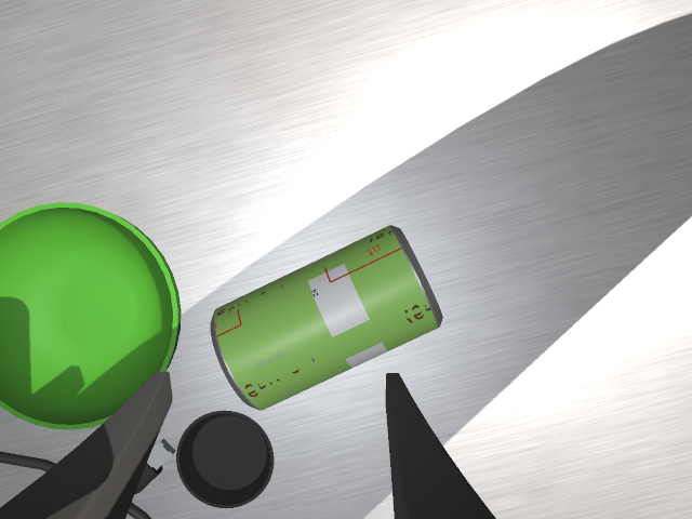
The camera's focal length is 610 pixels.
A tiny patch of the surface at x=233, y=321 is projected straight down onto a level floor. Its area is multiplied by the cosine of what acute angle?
43°
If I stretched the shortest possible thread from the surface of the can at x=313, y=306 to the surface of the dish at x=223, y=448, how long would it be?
17 mm
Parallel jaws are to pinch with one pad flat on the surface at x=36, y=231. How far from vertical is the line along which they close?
60°
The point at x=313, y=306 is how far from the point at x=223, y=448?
132 mm
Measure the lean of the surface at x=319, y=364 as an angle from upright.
53°
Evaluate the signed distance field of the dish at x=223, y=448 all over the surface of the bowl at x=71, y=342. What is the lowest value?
35 mm
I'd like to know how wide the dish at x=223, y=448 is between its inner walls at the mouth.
58 mm
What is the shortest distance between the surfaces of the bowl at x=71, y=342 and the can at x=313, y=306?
19 mm
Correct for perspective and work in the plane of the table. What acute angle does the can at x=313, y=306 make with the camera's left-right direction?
26°
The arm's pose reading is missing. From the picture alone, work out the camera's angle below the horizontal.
87°
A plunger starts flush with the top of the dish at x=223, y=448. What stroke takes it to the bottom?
12 mm
